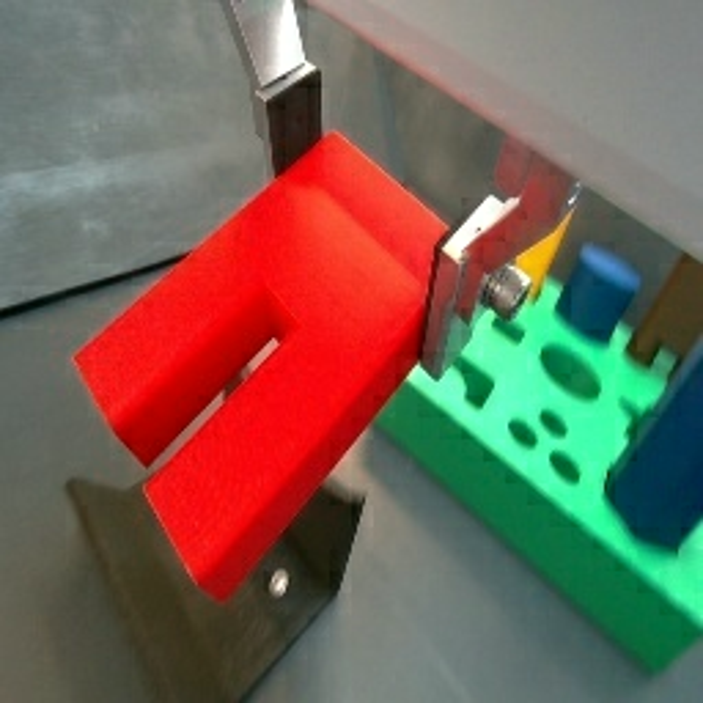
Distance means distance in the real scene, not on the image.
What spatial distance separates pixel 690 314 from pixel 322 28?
0.50 metres

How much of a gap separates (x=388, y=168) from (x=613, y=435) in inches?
16.40

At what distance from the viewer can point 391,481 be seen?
321mm

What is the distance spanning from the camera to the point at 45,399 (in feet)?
0.98

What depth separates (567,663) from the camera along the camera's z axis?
10.38 inches

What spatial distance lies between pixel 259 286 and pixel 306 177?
38 mm

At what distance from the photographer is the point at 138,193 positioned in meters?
0.40

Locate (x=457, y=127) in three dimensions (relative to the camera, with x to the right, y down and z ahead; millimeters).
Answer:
(158, -233, 592)

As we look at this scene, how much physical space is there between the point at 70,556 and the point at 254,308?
0.633 ft

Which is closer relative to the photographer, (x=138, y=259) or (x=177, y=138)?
(x=138, y=259)

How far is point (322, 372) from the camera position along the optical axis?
12.1cm

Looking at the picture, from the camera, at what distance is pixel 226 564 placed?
10.6 cm

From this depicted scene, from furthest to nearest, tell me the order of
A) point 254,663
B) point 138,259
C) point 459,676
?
1. point 138,259
2. point 459,676
3. point 254,663

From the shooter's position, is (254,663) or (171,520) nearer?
(171,520)

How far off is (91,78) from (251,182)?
0.16m

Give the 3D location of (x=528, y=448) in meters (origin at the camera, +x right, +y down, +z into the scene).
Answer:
(0.128, 0.051, 0.296)

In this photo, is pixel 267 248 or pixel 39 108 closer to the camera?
pixel 267 248

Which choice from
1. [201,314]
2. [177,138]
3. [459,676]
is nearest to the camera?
[201,314]

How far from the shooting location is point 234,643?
22.7 centimetres

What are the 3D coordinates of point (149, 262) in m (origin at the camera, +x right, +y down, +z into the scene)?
(-0.183, -0.063, 0.402)

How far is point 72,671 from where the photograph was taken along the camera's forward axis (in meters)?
0.21

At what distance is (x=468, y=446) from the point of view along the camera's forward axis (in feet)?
0.99

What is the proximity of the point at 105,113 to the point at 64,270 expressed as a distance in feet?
0.40
